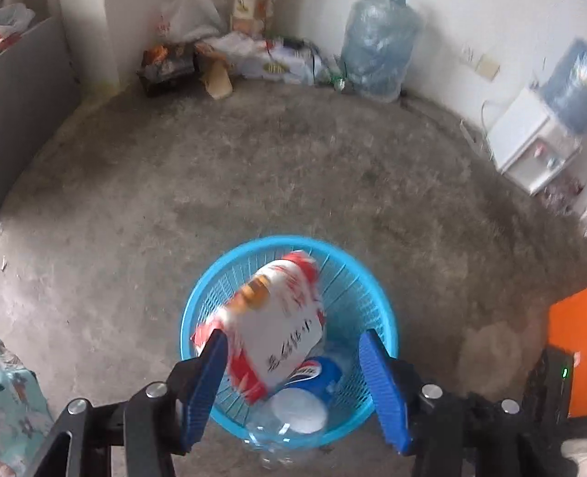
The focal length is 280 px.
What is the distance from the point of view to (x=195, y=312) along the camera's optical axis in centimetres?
31.1

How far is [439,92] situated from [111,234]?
134.0cm

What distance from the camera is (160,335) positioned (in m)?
0.459

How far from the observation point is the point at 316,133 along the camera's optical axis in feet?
2.589

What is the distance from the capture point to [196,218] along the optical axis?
0.590 metres

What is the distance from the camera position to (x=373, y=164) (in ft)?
2.511

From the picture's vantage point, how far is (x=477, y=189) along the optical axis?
2.735ft

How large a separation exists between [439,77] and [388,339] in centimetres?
118.6

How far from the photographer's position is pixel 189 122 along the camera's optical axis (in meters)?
0.740

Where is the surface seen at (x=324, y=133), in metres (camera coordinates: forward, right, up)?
(0.795, 0.093, 0.312)

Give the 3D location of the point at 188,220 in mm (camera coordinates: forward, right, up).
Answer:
(585, -227, 43)

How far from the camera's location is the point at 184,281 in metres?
0.519

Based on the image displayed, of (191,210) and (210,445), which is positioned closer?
(210,445)

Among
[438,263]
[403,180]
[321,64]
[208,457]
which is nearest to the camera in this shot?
[208,457]

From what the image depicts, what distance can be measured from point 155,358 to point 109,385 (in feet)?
0.378

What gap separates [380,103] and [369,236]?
63.2 cm

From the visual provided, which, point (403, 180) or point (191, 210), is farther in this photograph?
point (403, 180)
